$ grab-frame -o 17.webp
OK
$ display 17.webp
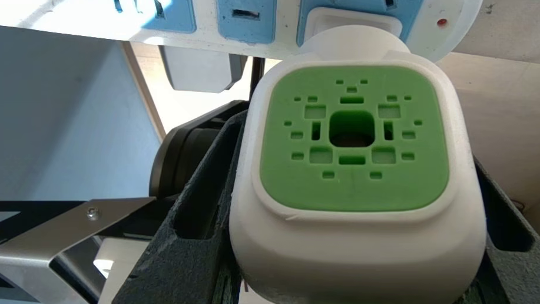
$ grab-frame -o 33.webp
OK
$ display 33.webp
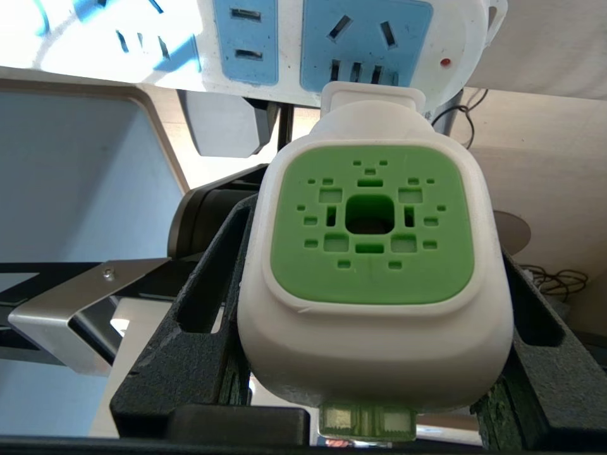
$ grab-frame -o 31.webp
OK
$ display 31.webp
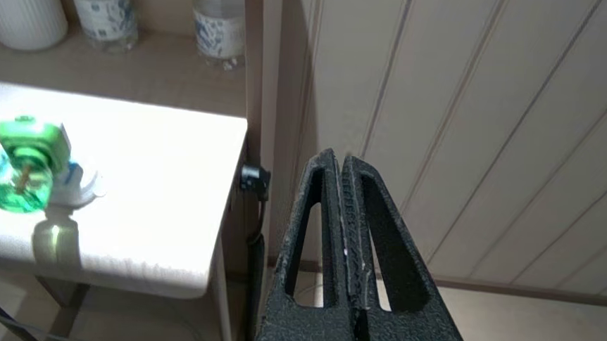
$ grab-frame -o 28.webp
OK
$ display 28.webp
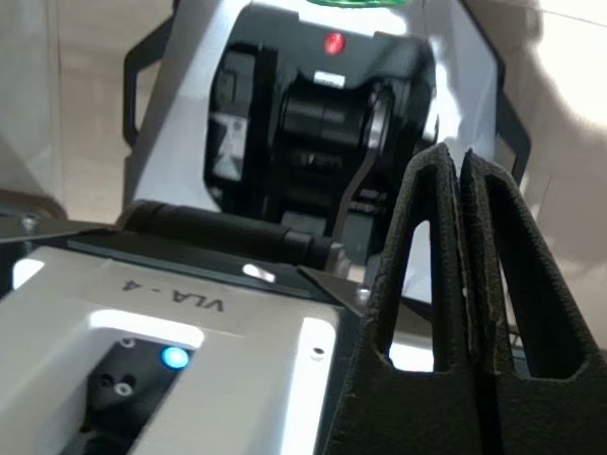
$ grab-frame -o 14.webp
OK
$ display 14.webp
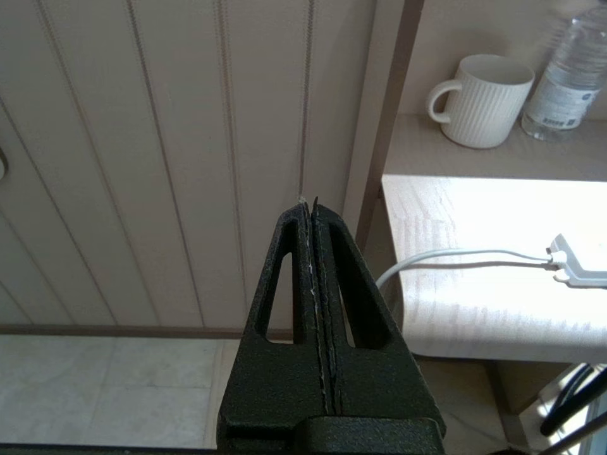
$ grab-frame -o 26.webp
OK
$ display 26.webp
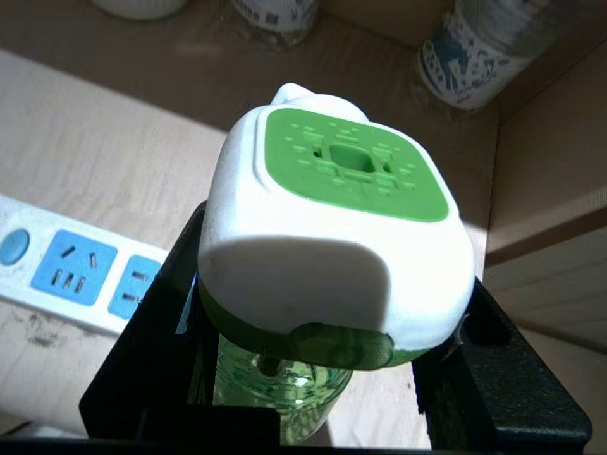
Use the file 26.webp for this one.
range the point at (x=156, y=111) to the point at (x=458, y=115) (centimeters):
24
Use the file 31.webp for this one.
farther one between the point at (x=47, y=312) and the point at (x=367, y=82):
point at (x=47, y=312)
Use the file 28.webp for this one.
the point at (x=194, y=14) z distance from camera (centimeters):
90
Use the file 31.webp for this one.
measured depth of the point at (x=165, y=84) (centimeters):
60
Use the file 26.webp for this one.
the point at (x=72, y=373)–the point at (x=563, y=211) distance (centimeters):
30
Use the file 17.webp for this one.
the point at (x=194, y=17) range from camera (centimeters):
14
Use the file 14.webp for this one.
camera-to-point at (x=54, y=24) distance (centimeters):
51
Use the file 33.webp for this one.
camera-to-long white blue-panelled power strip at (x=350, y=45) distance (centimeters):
13
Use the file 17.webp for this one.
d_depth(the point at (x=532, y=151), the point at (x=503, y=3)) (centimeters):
133
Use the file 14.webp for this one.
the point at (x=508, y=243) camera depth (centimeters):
44
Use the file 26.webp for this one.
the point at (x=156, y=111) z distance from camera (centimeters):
30
